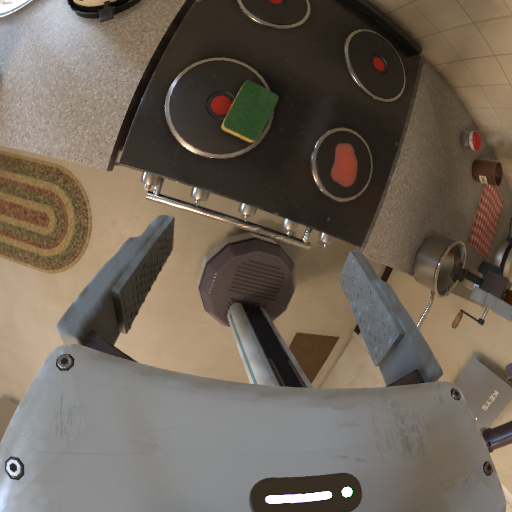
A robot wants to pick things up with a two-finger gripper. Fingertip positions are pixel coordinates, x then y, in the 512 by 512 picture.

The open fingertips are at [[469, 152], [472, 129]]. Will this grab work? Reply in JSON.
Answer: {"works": true}

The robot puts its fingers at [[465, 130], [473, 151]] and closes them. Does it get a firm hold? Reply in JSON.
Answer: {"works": true}

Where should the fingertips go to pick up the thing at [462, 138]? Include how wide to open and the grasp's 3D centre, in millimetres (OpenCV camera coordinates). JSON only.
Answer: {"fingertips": [[469, 127], [471, 152]], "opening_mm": 83, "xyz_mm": [686, -370, 536]}

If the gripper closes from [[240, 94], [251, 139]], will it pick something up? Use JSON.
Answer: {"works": false, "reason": "too_narrow"}

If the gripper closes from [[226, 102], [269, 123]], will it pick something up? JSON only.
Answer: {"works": true}

